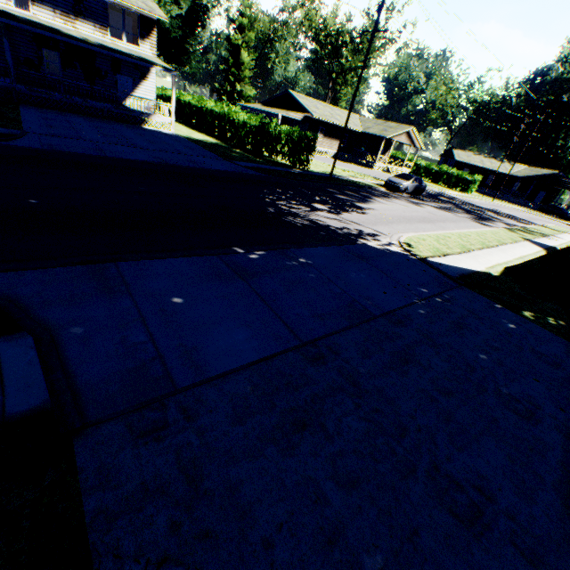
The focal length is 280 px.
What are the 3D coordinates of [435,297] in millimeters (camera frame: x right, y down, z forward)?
(4084, 349, 7711)

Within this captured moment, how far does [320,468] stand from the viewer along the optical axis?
10.1 feet

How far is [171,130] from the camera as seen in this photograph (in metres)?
24.8

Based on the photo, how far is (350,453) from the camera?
3312 mm

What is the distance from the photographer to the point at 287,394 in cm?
381

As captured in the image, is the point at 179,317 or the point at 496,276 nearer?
the point at 179,317

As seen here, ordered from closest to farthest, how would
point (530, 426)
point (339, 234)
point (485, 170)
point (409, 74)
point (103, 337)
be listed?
point (103, 337) → point (530, 426) → point (339, 234) → point (485, 170) → point (409, 74)

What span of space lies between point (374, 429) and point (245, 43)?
233 ft

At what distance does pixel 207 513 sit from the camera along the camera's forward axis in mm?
2520

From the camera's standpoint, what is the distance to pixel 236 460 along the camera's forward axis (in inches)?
116

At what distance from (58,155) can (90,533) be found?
13.0 meters

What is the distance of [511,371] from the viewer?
5.54 metres

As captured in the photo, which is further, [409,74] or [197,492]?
[409,74]

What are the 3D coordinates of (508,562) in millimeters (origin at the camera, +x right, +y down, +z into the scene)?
(2158, 2673, 2746)

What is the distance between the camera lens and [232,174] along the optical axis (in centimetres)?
1527

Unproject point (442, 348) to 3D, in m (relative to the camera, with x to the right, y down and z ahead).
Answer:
(3.12, 1.26, 5.66)

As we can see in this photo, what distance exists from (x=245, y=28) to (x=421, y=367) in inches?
2781

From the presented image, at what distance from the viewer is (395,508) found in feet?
9.59

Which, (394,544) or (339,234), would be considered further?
(339,234)

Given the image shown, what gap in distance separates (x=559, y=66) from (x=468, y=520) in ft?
357

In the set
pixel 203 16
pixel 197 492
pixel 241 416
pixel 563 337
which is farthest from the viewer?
pixel 203 16

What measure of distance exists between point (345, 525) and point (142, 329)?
134 inches

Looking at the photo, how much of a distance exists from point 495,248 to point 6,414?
1805 centimetres
